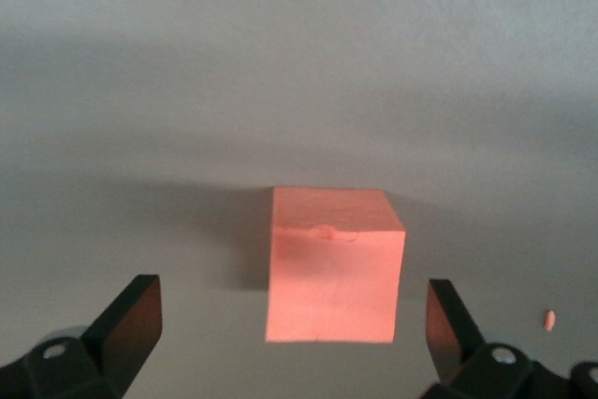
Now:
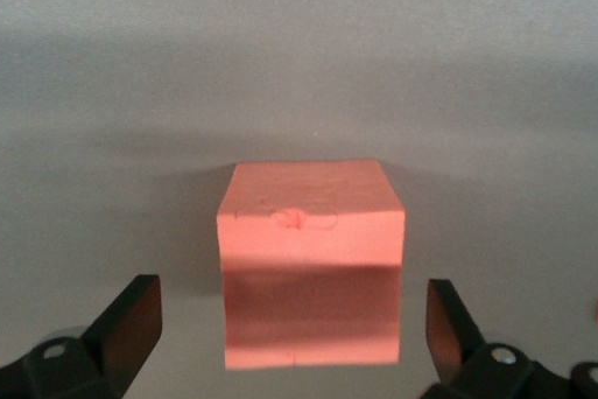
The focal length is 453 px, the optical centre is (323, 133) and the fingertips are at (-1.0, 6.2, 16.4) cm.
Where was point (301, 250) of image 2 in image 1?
[330, 256]
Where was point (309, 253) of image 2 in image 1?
[336, 259]
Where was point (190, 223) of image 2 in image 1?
[233, 230]
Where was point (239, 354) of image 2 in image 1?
[277, 331]
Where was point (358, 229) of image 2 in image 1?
[371, 242]
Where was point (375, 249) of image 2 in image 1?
[383, 258]
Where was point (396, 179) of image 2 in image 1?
[397, 206]
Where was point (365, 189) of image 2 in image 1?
[375, 213]
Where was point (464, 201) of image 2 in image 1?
[447, 225]
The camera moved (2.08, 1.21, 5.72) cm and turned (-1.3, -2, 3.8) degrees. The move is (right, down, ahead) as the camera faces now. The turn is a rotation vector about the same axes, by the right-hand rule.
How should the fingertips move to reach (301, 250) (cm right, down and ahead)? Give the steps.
Same point in image 1: (330, 256)
Lens distortion: small
With the camera's turn undone = (330, 256) rotated by (1.3, 2, -3.8) degrees = (353, 244)
Shift in x = 353 - 301 = 52 px
Pixels from centre = 353 - 323 = 30 px
Depth = (focal length * move right - pixels from centre * move ahead) / shift = (453 * 2.08 - 30 * 5.72) / 52 = (942.24 - 171.6) / 52 = 770.64 / 52 = 14.8 cm
Right of the camera = (x - centre x) * depth / focal length = (301 - 323) * 14.8 / 453 = -0.7 cm
Down from the camera = (y - centre y) * depth / focal length = (250 - 133) * 14.8 / 453 = 3.8 cm
From the fingertips = (right, down, depth) - fingertips = (-0.7, 3.8, 14.8) - (-1.0, 6.2, 16.4) = (0.3, -2.4, -1.6) cm
Would closing now pinch that exact spot? no
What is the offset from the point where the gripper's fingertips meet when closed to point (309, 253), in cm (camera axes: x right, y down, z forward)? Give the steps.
Same point in image 1: (336, 259)
Lens distortion: small
With the camera's turn undone = (336, 259) rotated by (1.3, 2, -3.8) degrees = (360, 247)
Shift in x = 360 - 309 = 51 px
Pixels from centre = 360 - 323 = 37 px
Depth = (focal length * move right - pixels from centre * move ahead) / shift = (453 * 2.08 - 37 * 5.72) / 51 = (942.24 - 211.64) / 51 = 730.6 / 51 = 14.3 cm
Right of the camera = (x - centre x) * depth / focal length = (309 - 323) * 14.3 / 453 = -0.4 cm
Down from the camera = (y - centre y) * depth / focal length = (253 - 133) * 14.3 / 453 = 3.8 cm
From the fingertips = (right, down, depth) - fingertips = (-0.4, 3.8, 14.3) - (-1.0, 6.2, 16.4) = (0.6, -2.4, -2.1) cm
Would closing now pinch that exact spot? no
